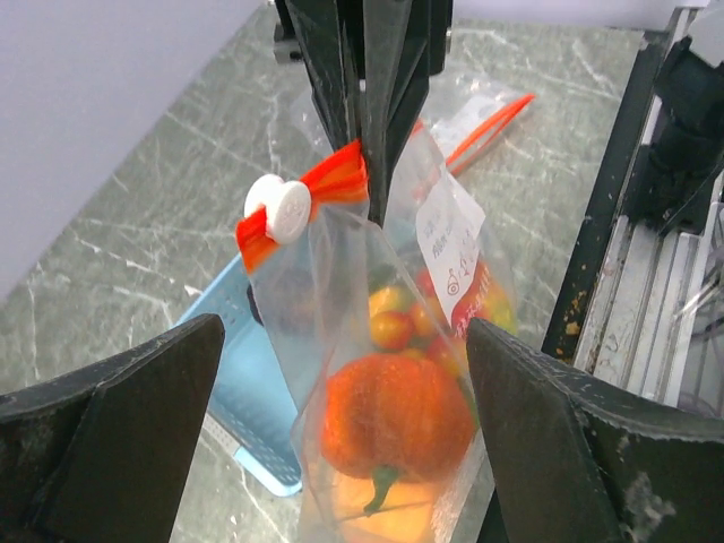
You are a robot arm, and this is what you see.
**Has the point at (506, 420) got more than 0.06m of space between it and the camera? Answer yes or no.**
Yes.

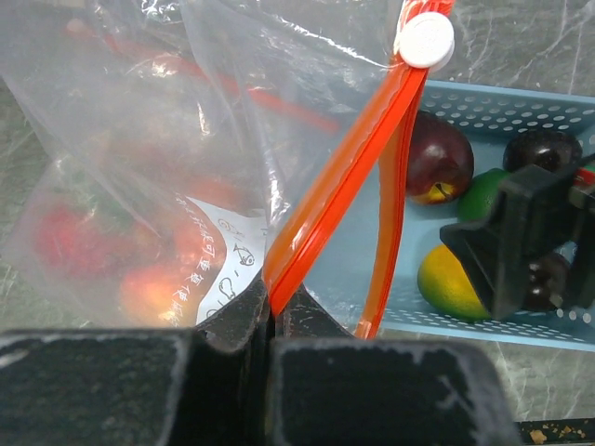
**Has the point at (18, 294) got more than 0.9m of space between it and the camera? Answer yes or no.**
No.

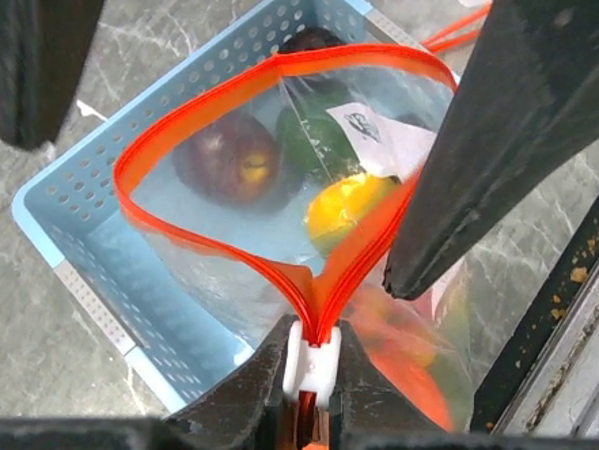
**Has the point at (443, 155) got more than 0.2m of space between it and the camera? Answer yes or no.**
No.

